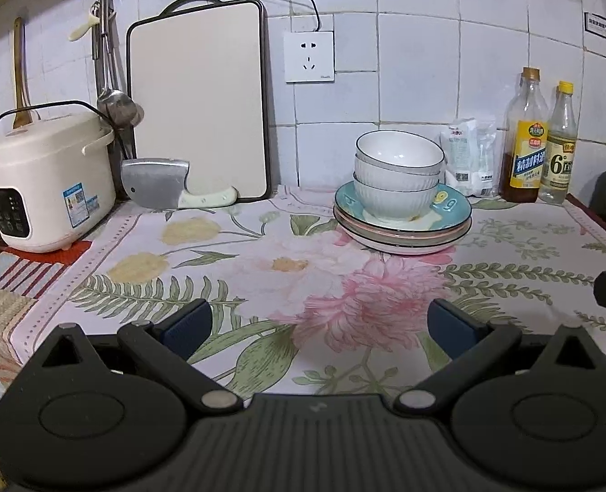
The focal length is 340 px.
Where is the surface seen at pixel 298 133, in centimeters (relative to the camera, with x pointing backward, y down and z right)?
(-58.5, -20.1, -0.9)

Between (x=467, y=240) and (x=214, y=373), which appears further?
(x=467, y=240)

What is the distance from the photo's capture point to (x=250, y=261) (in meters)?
0.429

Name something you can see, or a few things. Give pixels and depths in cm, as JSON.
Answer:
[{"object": "rice cooker", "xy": [47, 184], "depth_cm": 40.5}, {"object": "cleaver", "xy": [167, 184], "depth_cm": 57.9}, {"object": "cutting board", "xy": [197, 102], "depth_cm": 53.1}]

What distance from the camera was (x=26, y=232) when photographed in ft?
1.349

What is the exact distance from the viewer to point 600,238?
0.407m

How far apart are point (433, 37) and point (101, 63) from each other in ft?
2.054

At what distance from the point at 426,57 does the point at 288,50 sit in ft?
0.783

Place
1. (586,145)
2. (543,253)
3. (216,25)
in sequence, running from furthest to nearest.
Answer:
(586,145), (216,25), (543,253)

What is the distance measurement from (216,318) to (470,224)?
1.087 feet

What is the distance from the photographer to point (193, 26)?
47.5 cm

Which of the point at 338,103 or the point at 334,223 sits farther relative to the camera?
the point at 338,103

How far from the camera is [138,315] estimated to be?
0.343 meters

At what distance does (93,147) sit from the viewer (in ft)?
1.584

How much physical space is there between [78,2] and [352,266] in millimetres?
759

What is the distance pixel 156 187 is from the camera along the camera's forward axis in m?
0.583

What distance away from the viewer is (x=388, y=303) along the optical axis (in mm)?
343

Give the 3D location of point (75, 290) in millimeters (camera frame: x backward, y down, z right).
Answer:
(-379, 64, -306)
